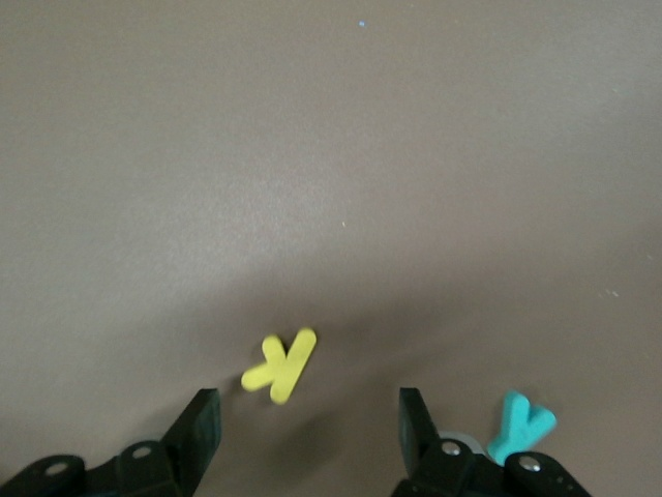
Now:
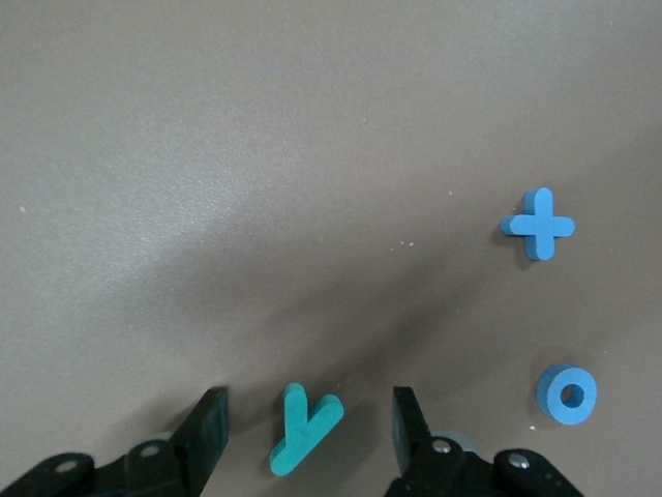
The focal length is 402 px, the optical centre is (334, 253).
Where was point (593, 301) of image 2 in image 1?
out of view
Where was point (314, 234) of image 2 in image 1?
[543, 274]
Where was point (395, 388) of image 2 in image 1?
on the gripper
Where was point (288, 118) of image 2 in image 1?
[534, 181]
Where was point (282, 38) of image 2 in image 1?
[537, 120]
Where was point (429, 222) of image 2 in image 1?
[631, 278]
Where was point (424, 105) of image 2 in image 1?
[637, 184]
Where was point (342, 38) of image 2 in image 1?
[581, 125]
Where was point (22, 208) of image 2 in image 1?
[340, 222]
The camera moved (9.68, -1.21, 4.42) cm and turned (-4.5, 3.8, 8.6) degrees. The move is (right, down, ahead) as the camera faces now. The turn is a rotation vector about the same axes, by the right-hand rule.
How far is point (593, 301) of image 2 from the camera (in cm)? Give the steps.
Same point in image 1: out of view, so can't triangulate
Depth by eye ≈ 18.2 cm
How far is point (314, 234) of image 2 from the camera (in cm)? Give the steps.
Same point in image 1: (543, 274)
Lens distortion: small
With the camera's turn undone = (543, 274) rotated by (4.5, -3.8, -8.6) degrees = (509, 214)
Disparity in x = 509 - 314 = 195 px
Pixels from centre = 509 - 334 = 175 px
Depth = (focal length × move right - pixels from centre × move ahead) / disparity = (402 × 9.68 - 175 × 4.42) / 195 = (3891.36 - 773.5) / 195 = 3117.86 / 195 = 16.0 cm
